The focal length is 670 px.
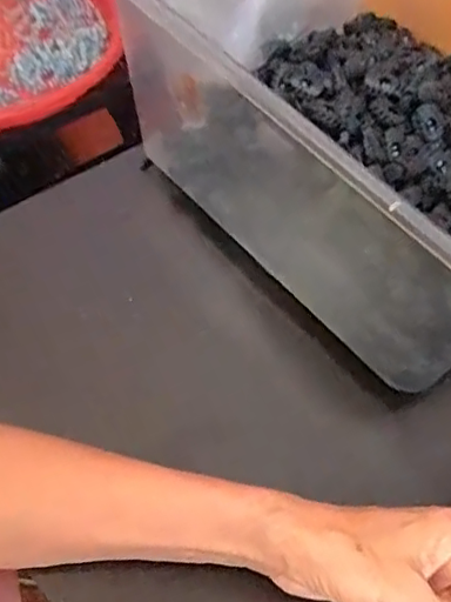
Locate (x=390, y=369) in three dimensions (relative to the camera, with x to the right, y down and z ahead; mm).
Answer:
(96, 41, 394)

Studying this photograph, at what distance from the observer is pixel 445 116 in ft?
1.427

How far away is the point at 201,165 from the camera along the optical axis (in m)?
0.465

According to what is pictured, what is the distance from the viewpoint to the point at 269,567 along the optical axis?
12.01 inches

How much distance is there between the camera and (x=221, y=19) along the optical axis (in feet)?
1.777

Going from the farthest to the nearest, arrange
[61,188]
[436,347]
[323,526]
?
[61,188]
[436,347]
[323,526]

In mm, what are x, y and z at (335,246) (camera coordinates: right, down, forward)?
(65, -31, 411)

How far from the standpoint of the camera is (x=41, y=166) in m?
0.559

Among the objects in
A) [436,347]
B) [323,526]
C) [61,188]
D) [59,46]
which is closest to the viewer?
[323,526]

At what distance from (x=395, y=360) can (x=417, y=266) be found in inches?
2.15

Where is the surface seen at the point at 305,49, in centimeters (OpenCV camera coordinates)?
(5.9, -18.4, 53.1)

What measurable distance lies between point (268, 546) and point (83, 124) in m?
0.373

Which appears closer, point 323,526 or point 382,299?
point 323,526

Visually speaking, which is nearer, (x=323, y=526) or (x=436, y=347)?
(x=323, y=526)

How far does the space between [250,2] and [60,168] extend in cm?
19.6

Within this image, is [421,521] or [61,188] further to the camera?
[61,188]

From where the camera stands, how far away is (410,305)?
0.387 m

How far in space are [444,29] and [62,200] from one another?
362 mm

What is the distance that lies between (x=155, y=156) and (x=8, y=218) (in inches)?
4.39

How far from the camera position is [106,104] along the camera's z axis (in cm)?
55.1

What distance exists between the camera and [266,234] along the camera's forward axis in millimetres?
445

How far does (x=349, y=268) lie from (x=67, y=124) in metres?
0.263

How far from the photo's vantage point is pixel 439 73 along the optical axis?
1.772ft
